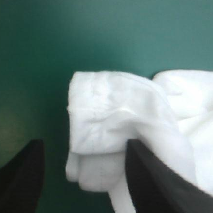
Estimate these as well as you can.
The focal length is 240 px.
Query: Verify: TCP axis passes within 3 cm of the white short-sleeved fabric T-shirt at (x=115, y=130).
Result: Yes
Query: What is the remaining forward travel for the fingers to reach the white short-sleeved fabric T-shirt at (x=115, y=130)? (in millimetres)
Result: 8
